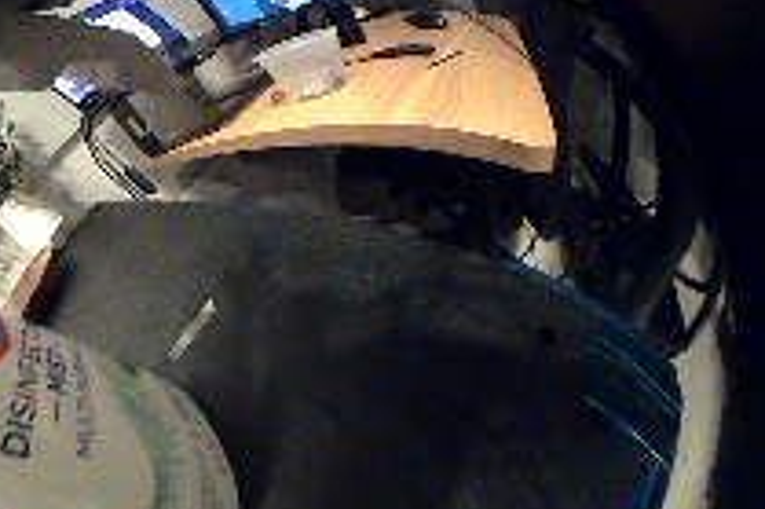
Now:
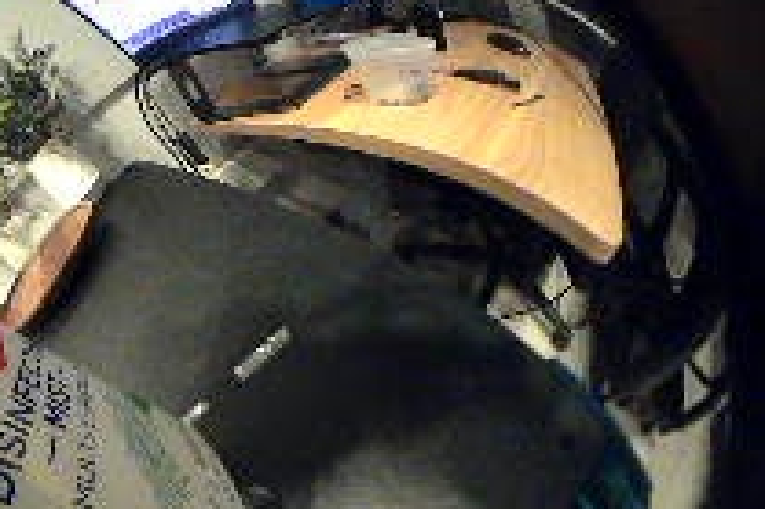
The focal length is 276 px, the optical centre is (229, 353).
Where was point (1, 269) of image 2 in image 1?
out of view
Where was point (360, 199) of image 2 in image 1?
[311, 199]
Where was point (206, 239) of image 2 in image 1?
[158, 248]
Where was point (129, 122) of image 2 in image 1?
[86, 167]
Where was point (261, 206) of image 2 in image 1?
[203, 207]
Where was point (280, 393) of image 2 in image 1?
[233, 359]
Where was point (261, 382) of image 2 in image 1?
[215, 354]
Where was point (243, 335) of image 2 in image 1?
[194, 317]
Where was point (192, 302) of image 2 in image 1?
[147, 303]
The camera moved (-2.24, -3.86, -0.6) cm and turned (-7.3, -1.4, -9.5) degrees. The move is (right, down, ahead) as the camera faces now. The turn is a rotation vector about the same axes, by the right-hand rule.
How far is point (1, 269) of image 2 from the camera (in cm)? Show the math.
Match in image 1: out of view, so can't triangulate
Estimated depth ~ 49.1 cm
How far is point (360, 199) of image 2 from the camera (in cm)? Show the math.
Match in image 1: (311, 199)
Lens distortion: too large to triangulate
Estimated depth ~ 45.2 cm
